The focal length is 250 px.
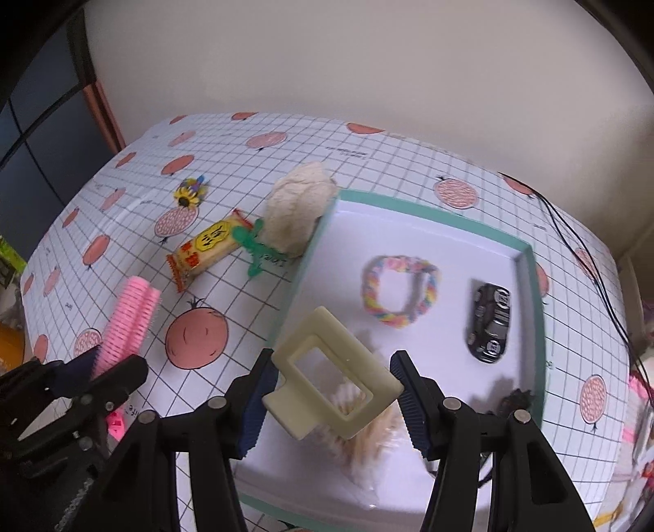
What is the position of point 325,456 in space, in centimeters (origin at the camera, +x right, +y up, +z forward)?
(0.0, -12.4, 15.8)

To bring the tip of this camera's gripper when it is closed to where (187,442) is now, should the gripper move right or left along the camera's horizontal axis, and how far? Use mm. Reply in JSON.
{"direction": "left", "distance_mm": 44}

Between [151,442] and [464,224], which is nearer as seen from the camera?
[151,442]

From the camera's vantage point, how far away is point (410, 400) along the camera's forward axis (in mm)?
83

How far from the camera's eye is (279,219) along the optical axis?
0.781 ft

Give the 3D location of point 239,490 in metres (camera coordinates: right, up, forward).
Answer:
(-0.065, -0.152, 0.138)

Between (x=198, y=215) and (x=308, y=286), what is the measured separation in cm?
18.3

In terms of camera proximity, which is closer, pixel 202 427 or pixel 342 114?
pixel 202 427

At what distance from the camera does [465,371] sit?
17.9cm

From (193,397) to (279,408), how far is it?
14.1 cm

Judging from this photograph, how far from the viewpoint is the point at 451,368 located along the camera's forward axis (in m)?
0.18

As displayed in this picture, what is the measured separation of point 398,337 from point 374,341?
0.068 feet

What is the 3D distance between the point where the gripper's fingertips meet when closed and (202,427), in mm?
79

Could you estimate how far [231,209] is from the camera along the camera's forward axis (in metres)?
0.28

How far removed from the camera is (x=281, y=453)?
16.1cm

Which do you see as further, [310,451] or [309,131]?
[309,131]

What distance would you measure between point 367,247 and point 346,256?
0.076 feet

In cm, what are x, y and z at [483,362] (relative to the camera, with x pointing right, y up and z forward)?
(13.4, -6.1, 17.8)

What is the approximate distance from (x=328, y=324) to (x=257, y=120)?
1.623ft

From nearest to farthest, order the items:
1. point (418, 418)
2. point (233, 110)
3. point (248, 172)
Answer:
point (418, 418) < point (248, 172) < point (233, 110)

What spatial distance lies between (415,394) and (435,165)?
33.7cm

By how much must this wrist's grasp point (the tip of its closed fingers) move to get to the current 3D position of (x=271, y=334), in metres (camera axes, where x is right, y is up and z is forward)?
(-0.043, 0.003, 0.059)

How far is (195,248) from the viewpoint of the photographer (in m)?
0.23

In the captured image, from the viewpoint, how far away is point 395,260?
8.78 inches

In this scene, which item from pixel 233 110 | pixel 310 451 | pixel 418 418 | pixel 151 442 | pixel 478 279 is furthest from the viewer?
pixel 233 110

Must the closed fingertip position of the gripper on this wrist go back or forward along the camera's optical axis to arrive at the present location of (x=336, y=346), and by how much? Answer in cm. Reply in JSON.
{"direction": "back", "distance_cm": 3.6}

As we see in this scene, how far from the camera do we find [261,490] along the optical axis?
142mm
